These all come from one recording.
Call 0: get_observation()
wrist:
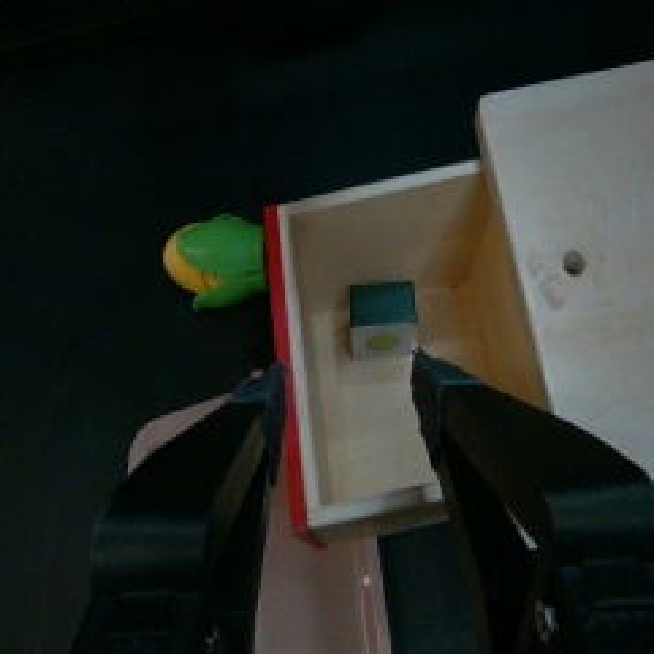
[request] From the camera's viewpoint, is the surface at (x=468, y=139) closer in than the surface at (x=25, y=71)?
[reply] Yes
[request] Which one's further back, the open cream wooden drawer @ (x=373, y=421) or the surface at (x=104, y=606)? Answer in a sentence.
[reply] Depth comparison of the open cream wooden drawer @ (x=373, y=421) and the surface at (x=104, y=606): the farther is the open cream wooden drawer @ (x=373, y=421).
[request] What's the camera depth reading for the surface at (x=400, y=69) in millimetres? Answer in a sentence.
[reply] The range from the camera to the surface at (x=400, y=69) is 360 mm.
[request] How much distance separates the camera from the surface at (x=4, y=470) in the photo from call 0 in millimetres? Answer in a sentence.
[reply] The surface at (x=4, y=470) in the photo from call 0 lies at roughly 274 mm from the camera.
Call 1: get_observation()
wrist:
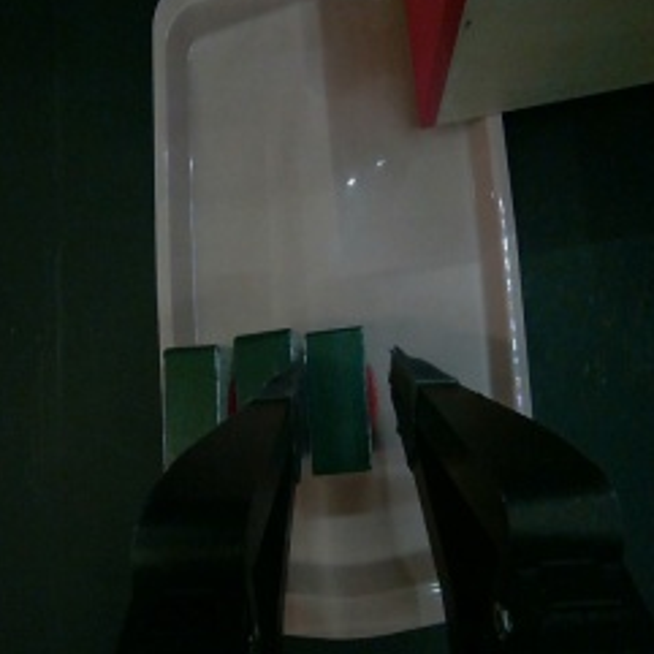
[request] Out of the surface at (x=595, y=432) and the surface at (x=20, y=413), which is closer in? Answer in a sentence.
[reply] From the camera's viewpoint, the closer of the surface at (x=595, y=432) and the surface at (x=20, y=413) is the surface at (x=595, y=432).
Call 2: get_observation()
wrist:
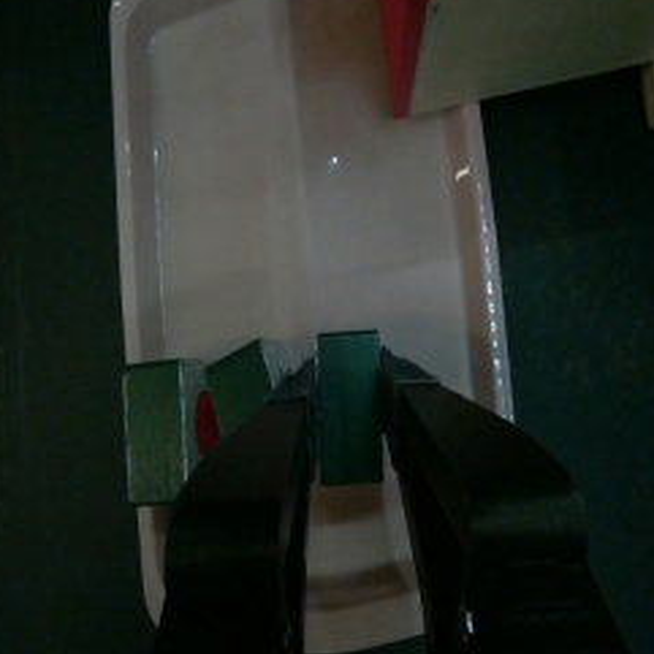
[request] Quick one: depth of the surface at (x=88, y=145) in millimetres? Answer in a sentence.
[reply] The estimated depth of the surface at (x=88, y=145) from the camera is 186 mm.
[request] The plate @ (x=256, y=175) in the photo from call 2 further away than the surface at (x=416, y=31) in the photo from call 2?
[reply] Yes
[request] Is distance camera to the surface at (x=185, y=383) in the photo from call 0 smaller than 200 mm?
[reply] No
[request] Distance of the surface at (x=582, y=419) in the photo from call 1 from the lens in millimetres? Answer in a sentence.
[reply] By my estimate, the surface at (x=582, y=419) in the photo from call 1 is 165 mm from the camera.
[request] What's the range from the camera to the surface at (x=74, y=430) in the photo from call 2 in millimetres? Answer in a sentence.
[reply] The surface at (x=74, y=430) in the photo from call 2 is at a depth of 177 mm.
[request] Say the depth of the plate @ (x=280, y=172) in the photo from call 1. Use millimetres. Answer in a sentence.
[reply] Seen from the camera, the plate @ (x=280, y=172) in the photo from call 1 lies at a depth of 187 mm.
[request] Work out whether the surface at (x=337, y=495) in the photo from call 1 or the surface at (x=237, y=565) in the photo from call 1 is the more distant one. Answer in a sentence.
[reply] Comparing the surface at (x=337, y=495) in the photo from call 1 with the surface at (x=237, y=565) in the photo from call 1, the object at greater depth is the surface at (x=337, y=495) in the photo from call 1.
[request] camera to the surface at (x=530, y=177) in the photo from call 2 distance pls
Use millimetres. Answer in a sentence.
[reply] Along the camera's viewing axis, the surface at (x=530, y=177) in the photo from call 2 is 169 mm out.
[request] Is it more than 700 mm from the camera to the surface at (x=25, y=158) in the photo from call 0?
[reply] No
